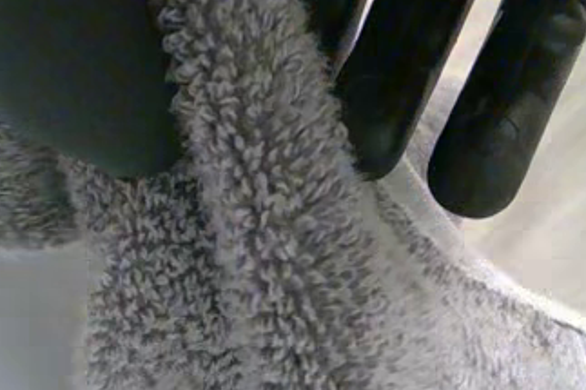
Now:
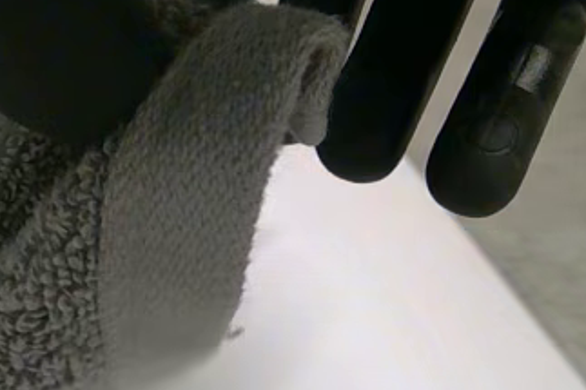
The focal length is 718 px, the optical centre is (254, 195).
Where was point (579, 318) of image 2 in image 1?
out of view
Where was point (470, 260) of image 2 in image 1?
out of view
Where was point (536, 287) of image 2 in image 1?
out of view
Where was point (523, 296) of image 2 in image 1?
out of view
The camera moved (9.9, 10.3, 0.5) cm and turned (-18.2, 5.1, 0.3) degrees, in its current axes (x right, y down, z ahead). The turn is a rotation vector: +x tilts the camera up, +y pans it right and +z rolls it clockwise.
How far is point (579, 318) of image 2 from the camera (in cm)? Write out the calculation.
Same point in image 1: out of view, so can't triangulate
Depth ≈ 60.3 cm
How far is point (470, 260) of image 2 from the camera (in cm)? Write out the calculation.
Same point in image 1: out of view, so can't triangulate
Depth ≈ 61.7 cm
